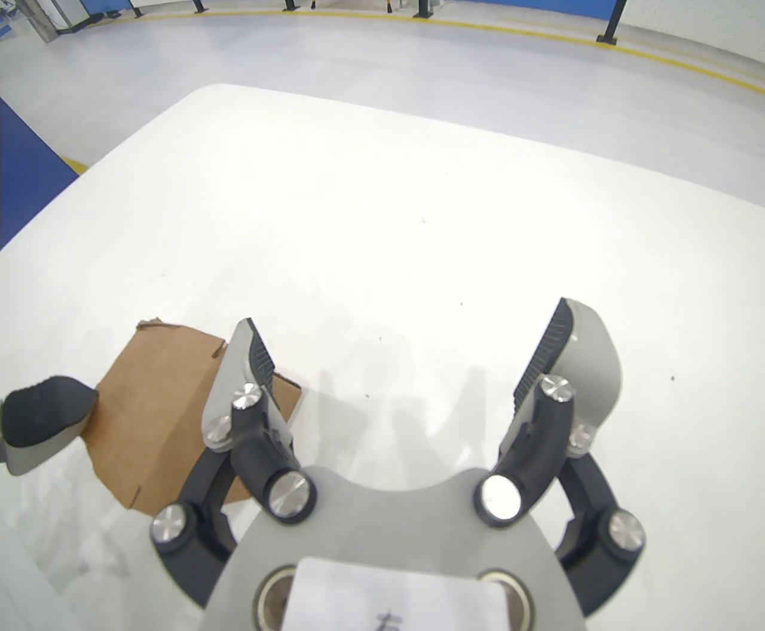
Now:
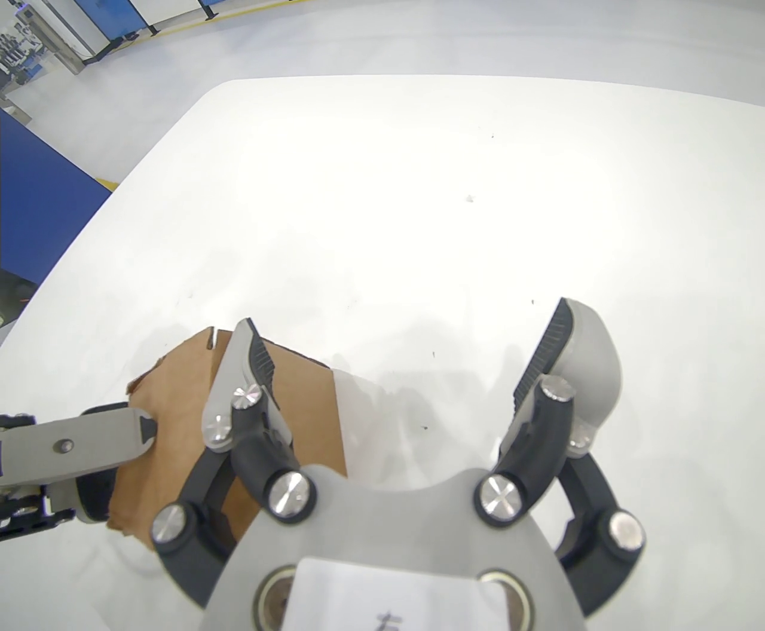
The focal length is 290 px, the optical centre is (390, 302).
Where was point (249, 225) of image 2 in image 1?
[231, 219]
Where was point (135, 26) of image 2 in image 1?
[119, 5]
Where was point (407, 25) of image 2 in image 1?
[393, 57]
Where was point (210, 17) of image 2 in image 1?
[200, 10]
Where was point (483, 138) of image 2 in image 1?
[440, 174]
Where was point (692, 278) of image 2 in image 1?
[580, 296]
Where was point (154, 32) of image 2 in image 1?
[138, 15]
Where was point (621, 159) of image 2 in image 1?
[541, 204]
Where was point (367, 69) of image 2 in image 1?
[351, 90]
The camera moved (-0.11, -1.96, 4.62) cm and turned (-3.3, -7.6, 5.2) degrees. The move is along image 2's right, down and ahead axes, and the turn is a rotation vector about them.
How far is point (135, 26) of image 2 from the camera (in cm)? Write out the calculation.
Match in image 1: (119, 5)
Lens distortion: too large to triangulate
Estimated depth ≈ 345.3 cm
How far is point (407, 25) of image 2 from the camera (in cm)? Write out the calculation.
Match in image 1: (393, 57)
Lens distortion: too large to triangulate
Estimated depth ≈ 180.4 cm
